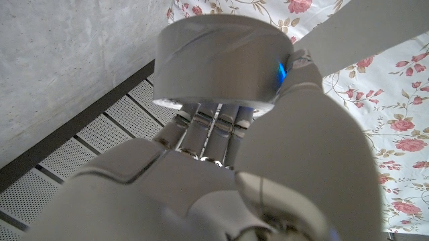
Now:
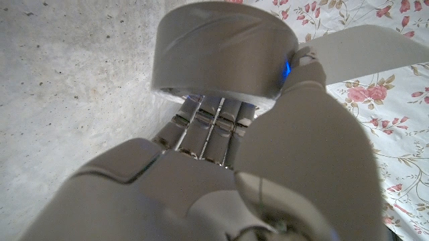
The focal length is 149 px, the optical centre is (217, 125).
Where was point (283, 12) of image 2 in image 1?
out of view
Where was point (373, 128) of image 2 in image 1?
[346, 100]
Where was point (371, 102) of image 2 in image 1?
[354, 69]
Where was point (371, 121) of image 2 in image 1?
[347, 92]
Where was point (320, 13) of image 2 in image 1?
out of view
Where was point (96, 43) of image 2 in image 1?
out of view
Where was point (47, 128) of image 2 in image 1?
out of view
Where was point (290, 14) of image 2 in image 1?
out of view
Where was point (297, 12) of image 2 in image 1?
out of view
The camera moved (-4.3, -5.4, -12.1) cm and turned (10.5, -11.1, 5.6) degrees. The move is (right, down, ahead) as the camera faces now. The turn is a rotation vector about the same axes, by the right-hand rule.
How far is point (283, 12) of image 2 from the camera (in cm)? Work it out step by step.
In image 1: out of view, so can't triangulate
Depth ≈ 52.3 cm
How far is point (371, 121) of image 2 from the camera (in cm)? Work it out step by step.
In image 1: (347, 92)
Lens distortion: small
Without the rotation = (347, 92) rotated by (-10.5, 11.1, -5.6) degrees = (399, 100)
Shift in x = 399 - 371 = 28 px
Pixels from centre = 399 - 217 = 182 px
Depth = (focal length · move right - pixels from centre · move ahead) / shift = (149 · (-4.3) - 182 · (-12.1)) / 28 = (-640.7 - (-2202.2)) / 28 = 1561.5 / 28 = 55.8 cm
